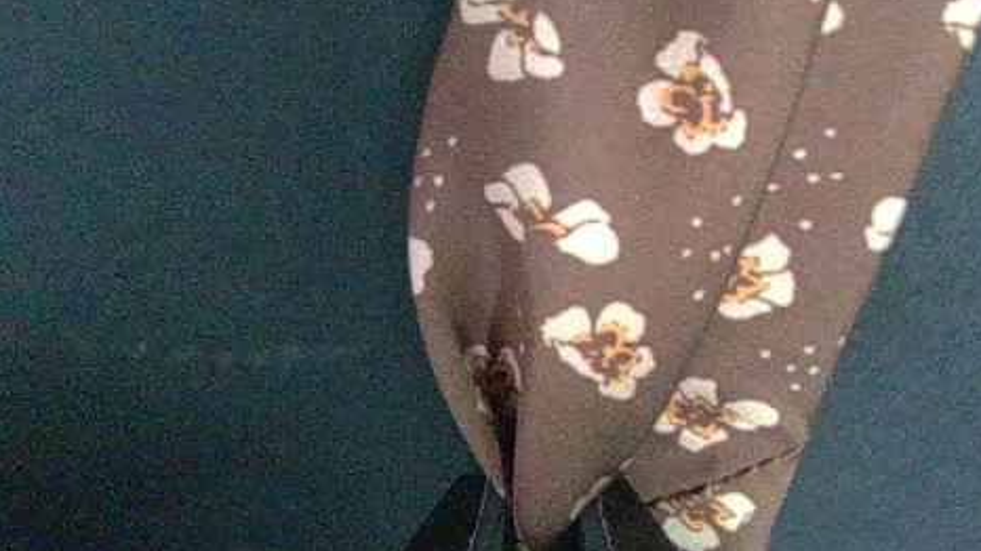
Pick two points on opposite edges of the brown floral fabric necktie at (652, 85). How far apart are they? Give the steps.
Real span ≈ 4.6 cm
Edges: (454, 18), (915, 174)
Apparent span = sqrt((915 - 454)^2 + (174 - 18)^2) = 487 px
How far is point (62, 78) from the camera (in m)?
0.092
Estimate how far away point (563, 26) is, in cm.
7.4
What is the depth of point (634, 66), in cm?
7.4
